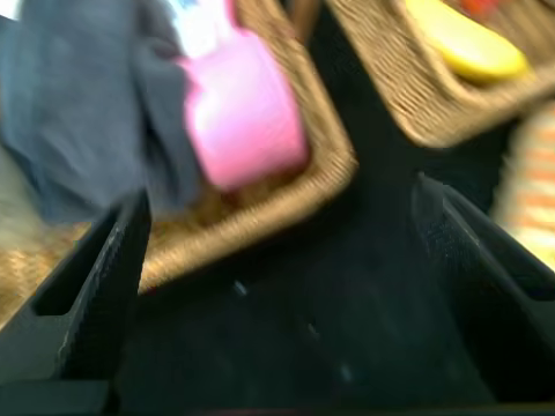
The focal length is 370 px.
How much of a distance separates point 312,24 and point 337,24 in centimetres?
2.0

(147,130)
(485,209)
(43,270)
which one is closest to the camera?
(147,130)

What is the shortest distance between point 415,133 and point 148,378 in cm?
25.7

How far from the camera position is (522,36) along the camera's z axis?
1.059ft

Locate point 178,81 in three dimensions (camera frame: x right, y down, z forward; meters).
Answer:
(-0.050, -0.064, 0.184)

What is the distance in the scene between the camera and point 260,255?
0.265m

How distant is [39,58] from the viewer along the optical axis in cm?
16.5

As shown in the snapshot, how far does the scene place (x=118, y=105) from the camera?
17.7 centimetres

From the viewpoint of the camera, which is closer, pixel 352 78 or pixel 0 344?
pixel 0 344

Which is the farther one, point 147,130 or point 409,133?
point 409,133

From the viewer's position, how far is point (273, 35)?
0.766 feet

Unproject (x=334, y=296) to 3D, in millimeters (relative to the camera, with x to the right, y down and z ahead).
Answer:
(39, 62, 264)

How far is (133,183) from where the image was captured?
188 millimetres

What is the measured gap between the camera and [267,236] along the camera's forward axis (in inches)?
10.55

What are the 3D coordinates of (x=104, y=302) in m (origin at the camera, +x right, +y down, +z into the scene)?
(-0.039, 0.021, 0.082)

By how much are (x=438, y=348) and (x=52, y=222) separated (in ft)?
0.847

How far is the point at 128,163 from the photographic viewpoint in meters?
0.184

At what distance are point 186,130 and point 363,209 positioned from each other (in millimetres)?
147

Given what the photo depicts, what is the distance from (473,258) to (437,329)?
19.7 centimetres

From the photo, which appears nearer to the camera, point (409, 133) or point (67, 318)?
point (67, 318)

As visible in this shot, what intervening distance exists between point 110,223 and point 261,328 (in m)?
0.179

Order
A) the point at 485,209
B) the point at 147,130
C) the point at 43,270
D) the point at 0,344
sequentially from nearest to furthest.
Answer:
the point at 0,344 < the point at 147,130 < the point at 43,270 < the point at 485,209

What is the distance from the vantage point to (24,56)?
16.5 cm
